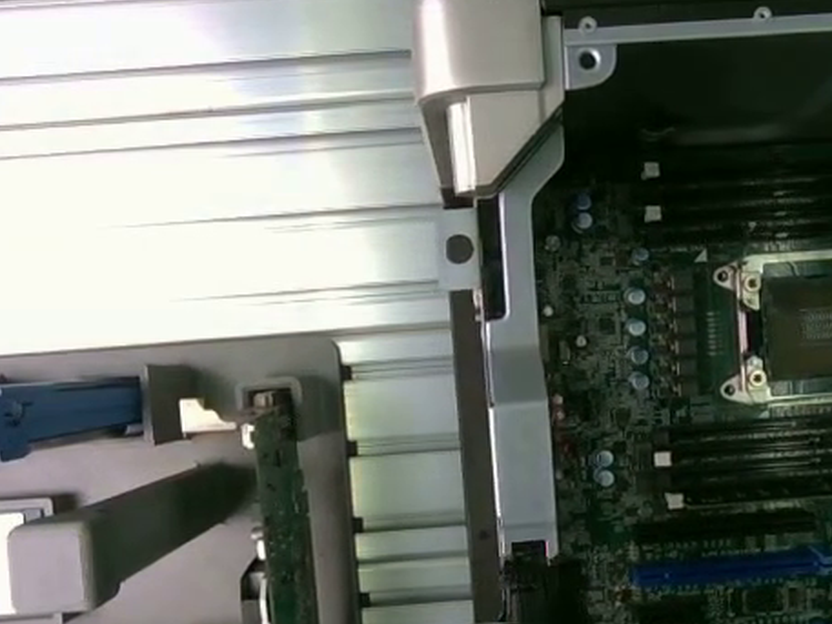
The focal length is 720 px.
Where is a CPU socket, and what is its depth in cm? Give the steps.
Pixel: (821, 321)
Opposite edges: (809, 251), (816, 398)
Apparent size = √((816 - 809)² + (398 - 251)²) = 147 px
Real size ≈ 7.3 cm
Distance = focal length × real size / apparent size = 720 × 7.3 / 147 = 35.8 cm
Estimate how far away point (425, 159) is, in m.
0.37
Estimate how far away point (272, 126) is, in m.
0.36
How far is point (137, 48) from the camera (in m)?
0.36
